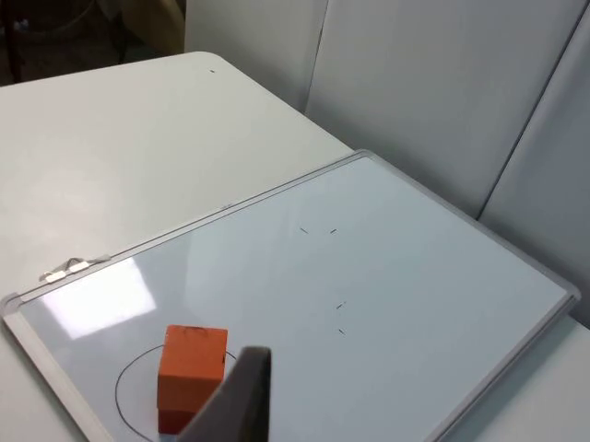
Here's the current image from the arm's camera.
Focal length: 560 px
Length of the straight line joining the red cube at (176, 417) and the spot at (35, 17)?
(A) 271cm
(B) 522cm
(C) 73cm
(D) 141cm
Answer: (A)
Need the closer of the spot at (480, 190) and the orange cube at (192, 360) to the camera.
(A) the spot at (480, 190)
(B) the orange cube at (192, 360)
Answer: (B)
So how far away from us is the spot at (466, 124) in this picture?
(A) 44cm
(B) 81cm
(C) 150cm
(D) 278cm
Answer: (B)
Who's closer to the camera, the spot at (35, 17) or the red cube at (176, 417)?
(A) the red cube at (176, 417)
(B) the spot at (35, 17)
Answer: (A)
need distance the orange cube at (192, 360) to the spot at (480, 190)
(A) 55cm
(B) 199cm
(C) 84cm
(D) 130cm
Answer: (A)
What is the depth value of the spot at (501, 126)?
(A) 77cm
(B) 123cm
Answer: (A)
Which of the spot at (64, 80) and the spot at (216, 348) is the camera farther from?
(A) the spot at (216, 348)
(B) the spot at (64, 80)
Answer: (B)
